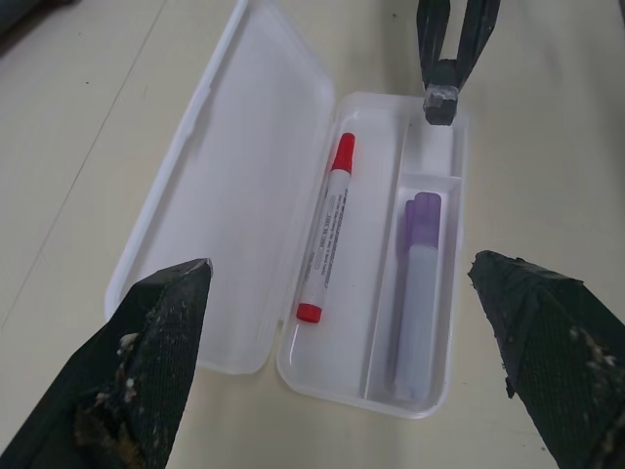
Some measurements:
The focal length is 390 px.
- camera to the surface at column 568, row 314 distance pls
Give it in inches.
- 2.7 in
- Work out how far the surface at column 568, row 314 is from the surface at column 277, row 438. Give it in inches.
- 7.0 in
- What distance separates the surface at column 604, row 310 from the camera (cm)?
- 6.7 cm
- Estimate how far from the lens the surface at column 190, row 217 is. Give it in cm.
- 17.5 cm
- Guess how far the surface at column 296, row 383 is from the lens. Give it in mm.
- 212 mm
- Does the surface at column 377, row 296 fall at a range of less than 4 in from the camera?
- No
